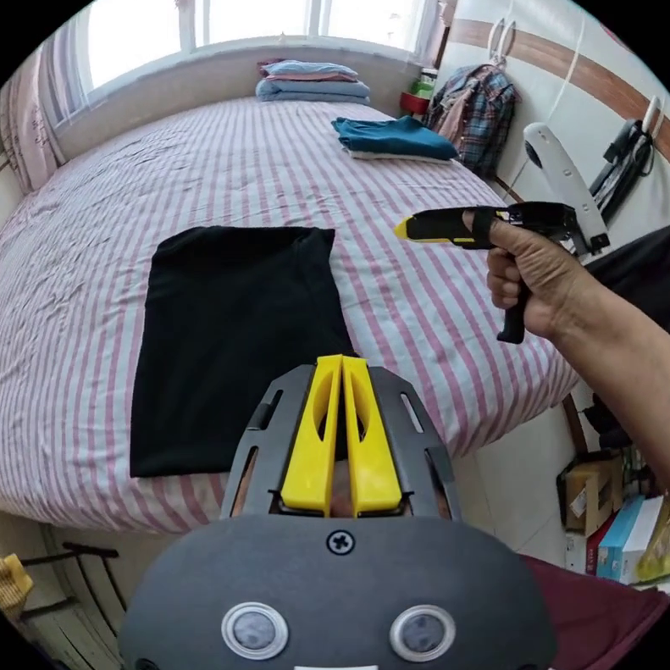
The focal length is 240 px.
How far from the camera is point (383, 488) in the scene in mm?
60

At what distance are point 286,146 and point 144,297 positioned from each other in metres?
0.627

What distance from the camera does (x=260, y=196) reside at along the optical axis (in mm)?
460

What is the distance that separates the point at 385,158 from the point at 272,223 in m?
0.461

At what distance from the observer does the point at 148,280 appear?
1.013ft

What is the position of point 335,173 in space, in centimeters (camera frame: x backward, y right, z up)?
(-52.7, 0.1, 40.7)

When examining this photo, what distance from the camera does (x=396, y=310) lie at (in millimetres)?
345

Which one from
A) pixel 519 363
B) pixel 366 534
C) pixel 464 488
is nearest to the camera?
pixel 366 534

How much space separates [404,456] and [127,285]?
48.4 centimetres

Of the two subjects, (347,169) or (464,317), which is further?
(347,169)

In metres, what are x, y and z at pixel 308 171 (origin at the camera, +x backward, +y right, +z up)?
(-0.525, -0.064, 0.413)

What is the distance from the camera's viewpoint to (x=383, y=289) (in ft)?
1.182

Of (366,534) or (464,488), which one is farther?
(464,488)

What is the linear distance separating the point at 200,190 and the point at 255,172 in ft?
0.482

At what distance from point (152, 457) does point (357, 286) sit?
1.154ft

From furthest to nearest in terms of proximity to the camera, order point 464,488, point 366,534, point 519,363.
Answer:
point 464,488 → point 519,363 → point 366,534

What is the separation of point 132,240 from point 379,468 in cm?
59.4

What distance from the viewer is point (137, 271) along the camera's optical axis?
1.113 feet

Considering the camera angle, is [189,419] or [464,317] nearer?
[189,419]

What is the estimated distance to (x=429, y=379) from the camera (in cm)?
28.9

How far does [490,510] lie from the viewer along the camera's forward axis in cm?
74.2

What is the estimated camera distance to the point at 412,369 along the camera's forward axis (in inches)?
11.57

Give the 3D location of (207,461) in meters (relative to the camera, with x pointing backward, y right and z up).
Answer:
(-0.195, -0.127, -0.123)
